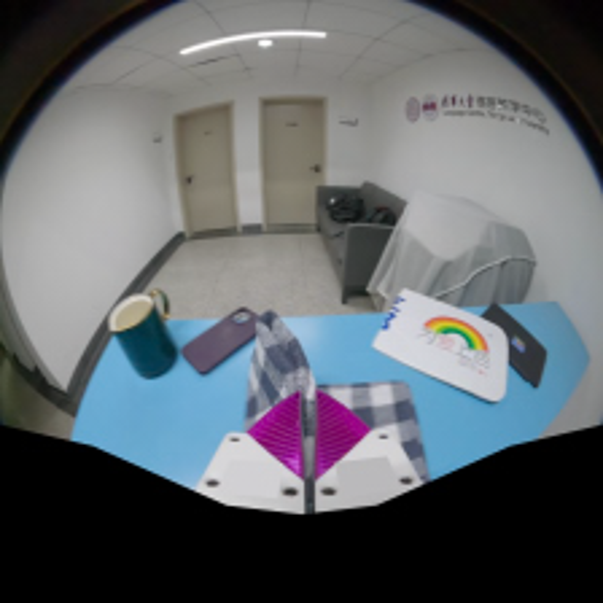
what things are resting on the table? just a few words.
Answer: mug, phone, cloth, notebook, dark flat item
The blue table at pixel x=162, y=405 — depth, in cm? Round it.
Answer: 30 cm
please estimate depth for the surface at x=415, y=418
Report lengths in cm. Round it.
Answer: 27 cm
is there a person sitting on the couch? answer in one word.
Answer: no
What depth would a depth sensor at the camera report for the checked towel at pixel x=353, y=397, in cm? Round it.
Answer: 31 cm
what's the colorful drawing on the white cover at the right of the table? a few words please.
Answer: a rainbow
